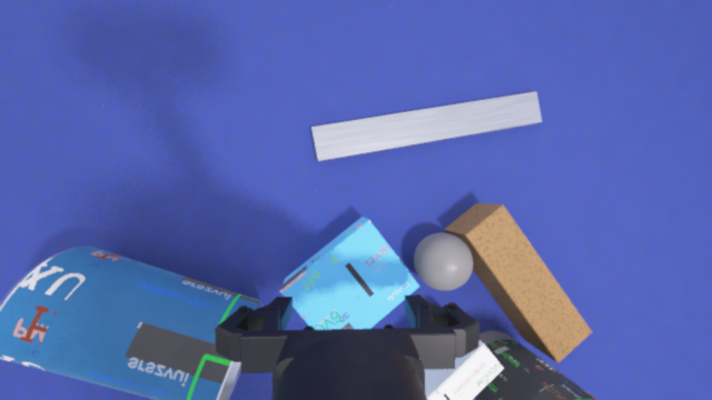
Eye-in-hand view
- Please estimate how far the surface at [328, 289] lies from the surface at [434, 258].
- about 8 cm
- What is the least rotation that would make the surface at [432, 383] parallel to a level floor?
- about 89°
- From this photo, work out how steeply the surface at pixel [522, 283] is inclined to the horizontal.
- about 0°
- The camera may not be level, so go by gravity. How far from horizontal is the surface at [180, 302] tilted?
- about 58°
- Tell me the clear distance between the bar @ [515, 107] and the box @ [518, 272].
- about 6 cm
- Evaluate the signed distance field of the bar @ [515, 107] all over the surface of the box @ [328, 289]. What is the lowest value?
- about 5 cm
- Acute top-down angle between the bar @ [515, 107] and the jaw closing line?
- about 11°
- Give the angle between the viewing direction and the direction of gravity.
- about 7°
